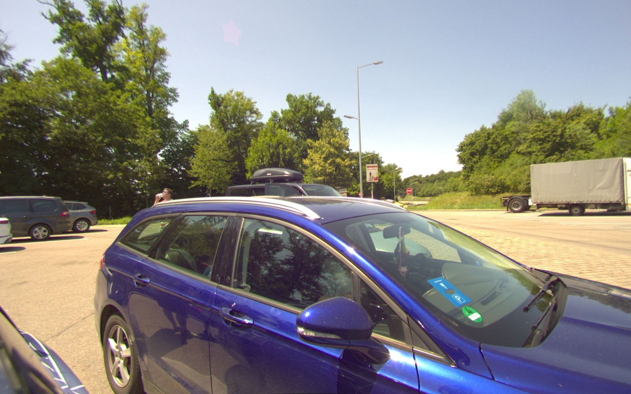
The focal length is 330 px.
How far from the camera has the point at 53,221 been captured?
13.0 meters

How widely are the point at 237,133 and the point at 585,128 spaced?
42.3 metres

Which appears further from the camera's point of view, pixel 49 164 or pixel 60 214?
pixel 49 164

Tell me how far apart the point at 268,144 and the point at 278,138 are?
2.09 m

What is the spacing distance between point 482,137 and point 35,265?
49.9 metres

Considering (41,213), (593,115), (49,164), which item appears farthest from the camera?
(593,115)

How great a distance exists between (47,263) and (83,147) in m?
25.3

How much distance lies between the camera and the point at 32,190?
848 inches

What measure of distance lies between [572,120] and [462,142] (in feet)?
42.9

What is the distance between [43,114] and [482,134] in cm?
4934

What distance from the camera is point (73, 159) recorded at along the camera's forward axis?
80.4ft

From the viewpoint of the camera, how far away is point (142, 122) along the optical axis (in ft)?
103

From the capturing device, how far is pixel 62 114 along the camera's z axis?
28.1 meters

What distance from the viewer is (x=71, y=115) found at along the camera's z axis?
25.6 meters

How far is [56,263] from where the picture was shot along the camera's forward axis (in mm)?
8069

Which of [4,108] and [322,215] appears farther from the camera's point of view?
[4,108]

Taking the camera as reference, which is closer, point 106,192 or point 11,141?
point 11,141

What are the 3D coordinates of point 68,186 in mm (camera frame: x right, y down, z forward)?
(-19169, -722, 25951)

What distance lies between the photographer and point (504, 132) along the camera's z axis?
4985cm

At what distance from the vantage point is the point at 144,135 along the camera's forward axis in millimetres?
25301

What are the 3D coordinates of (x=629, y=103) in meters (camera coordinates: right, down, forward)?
(34.25, -9.61, 35.23)

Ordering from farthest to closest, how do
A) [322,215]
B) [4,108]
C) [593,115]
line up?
[593,115] > [4,108] > [322,215]

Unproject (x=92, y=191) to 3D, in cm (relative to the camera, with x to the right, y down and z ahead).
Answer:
(-1854, -34, 2792)
